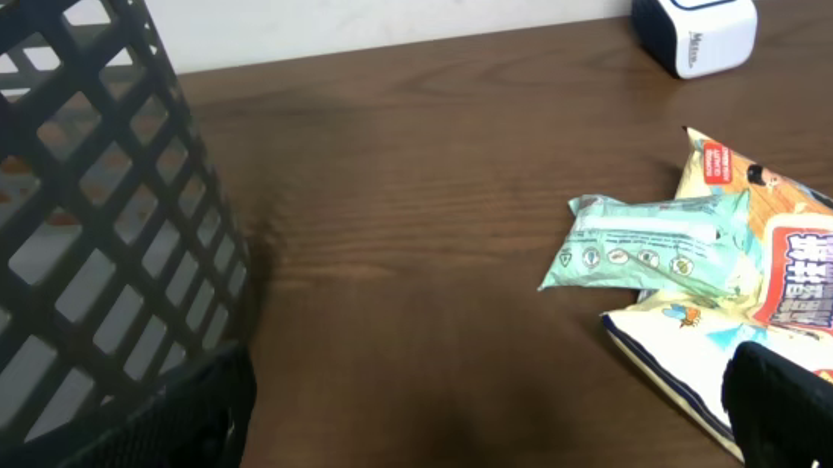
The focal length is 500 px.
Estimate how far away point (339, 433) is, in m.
0.272
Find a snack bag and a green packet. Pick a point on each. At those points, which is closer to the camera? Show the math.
Snack bag: pixel (804, 315), depth ~ 25.5 cm
Green packet: pixel (669, 245), depth ~ 28.3 cm
Comparison: 25.5 < 28.3
Closer: snack bag
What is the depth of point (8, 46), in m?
0.149
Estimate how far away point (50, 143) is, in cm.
16.3
